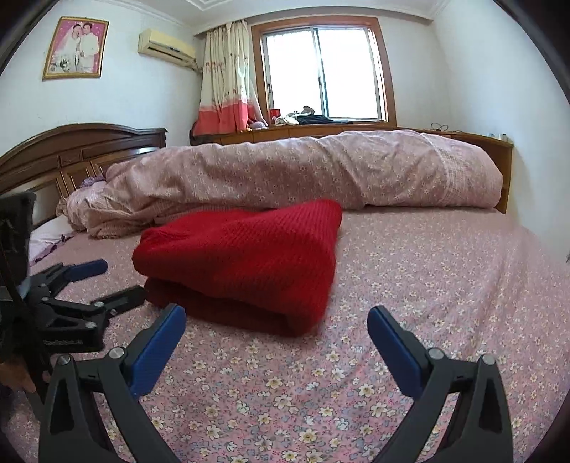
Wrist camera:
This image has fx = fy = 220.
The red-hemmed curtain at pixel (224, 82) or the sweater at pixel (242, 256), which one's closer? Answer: That would be the sweater.
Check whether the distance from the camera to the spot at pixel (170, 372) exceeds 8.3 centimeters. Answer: Yes
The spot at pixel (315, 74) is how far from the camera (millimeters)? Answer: Around 2052 millimeters.
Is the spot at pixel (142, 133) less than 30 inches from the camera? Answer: No
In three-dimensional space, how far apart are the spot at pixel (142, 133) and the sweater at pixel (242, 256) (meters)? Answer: Roughly 2.003 meters in a straight line.
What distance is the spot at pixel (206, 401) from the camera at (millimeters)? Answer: Roughly 127 millimeters from the viewpoint.
